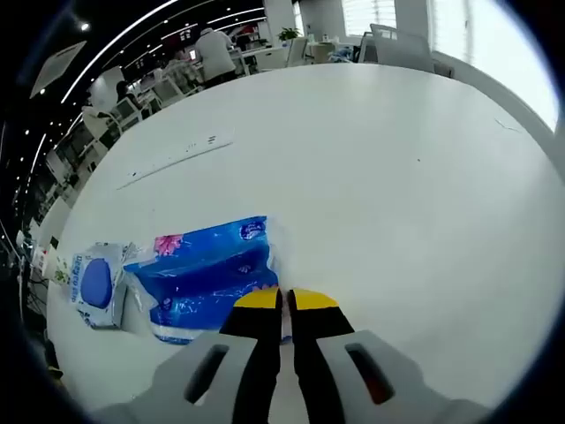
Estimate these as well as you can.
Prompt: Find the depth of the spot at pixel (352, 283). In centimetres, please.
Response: The spot at pixel (352, 283) sits about 13.6 centimetres away.

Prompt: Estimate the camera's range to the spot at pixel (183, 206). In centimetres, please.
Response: Around 22.5 centimetres.

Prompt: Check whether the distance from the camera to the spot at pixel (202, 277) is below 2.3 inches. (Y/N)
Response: N

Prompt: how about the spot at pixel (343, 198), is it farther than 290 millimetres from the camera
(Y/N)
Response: N

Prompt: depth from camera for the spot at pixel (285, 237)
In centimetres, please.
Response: Looks like 17.3 centimetres.

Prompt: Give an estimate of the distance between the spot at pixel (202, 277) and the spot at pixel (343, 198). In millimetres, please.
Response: Just about 153 millimetres.

